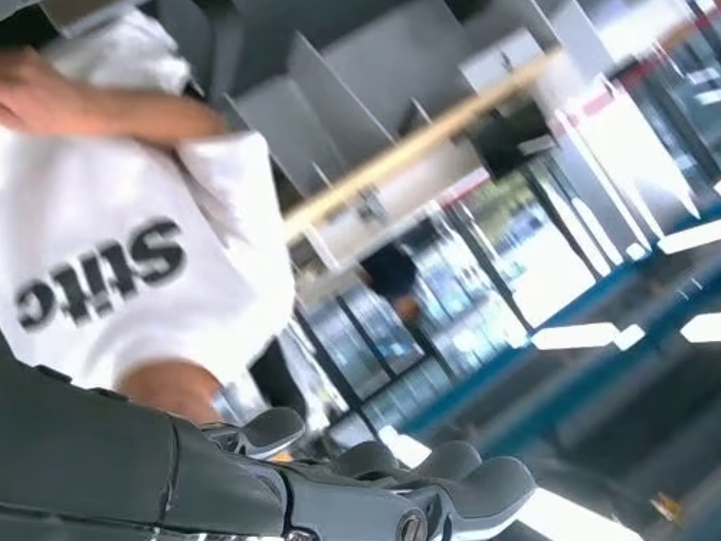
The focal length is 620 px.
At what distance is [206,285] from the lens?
89.0cm

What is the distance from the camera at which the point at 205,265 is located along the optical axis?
2.929 feet

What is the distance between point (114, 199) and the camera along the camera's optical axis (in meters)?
0.873

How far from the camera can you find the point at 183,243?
0.887 m

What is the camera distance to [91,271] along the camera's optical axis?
2.835 feet

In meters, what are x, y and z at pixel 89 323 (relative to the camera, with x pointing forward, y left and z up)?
(0.858, 0.373, -0.073)

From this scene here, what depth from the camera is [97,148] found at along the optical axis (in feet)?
2.873

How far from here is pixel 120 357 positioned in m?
0.855

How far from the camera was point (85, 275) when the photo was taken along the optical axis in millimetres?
863

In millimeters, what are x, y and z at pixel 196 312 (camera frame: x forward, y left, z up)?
(881, 232, -61)

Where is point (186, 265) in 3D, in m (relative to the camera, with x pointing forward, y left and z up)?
(0.884, 0.246, 0.006)

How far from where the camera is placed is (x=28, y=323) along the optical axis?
0.850m
